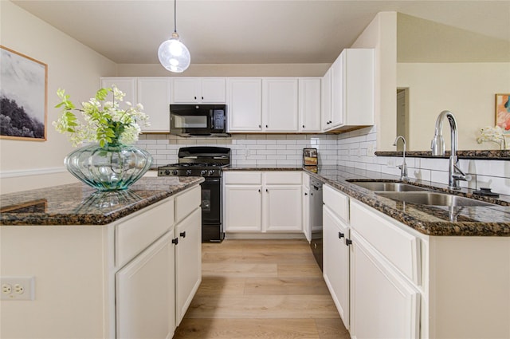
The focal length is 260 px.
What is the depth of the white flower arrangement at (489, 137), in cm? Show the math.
Endpoints: (475, 138), (507, 146)
True size ≈ 41.4 cm
Apparent size = sqrt((507 - 475)^2 + (146 - 138)^2) = 33 px
Distance = focal length * true size / apparent size = 260 * 41.4 / 33 = 326.2 cm
